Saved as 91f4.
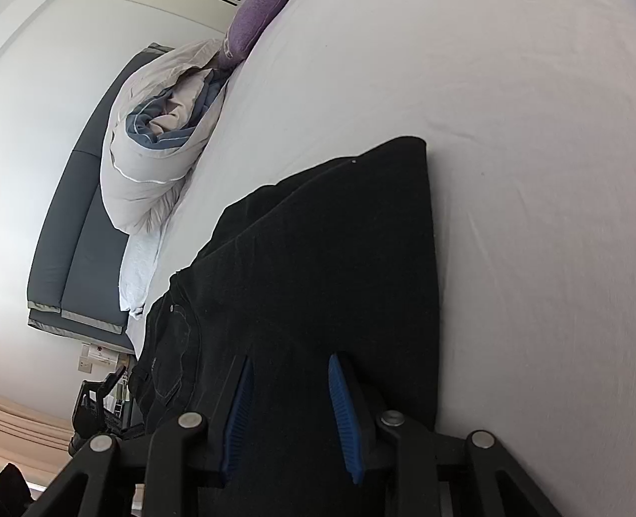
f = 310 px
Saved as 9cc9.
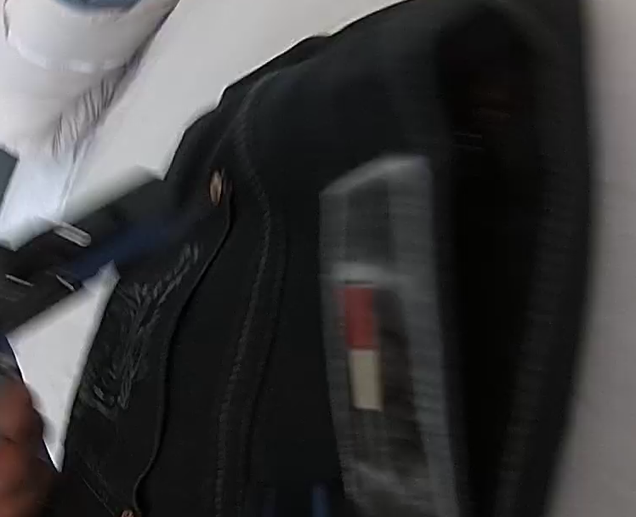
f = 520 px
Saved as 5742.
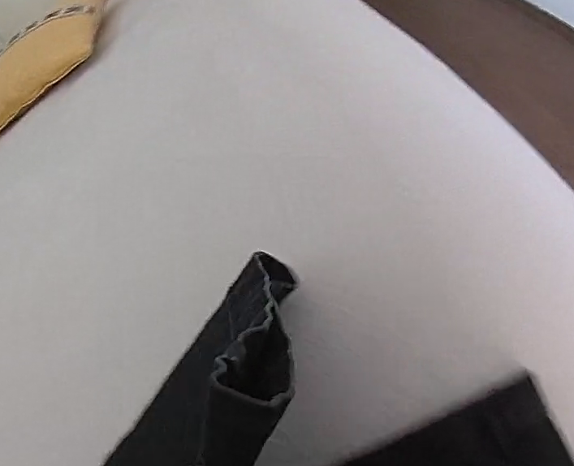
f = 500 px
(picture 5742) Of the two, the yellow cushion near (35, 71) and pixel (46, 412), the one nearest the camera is pixel (46, 412).
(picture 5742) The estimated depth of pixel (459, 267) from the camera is 0.264 m.
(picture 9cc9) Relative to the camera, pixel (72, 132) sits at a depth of 1.029 m.
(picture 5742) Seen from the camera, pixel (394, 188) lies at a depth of 0.322 m.
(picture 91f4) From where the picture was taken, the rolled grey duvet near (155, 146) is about 0.695 m away.
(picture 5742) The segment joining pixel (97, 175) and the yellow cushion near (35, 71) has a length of 0.522 m.
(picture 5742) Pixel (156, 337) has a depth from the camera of 0.336 m.
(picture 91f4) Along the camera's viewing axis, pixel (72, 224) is 1.227 m out.
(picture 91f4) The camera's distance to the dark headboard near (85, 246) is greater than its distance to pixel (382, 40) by 1.044 m.
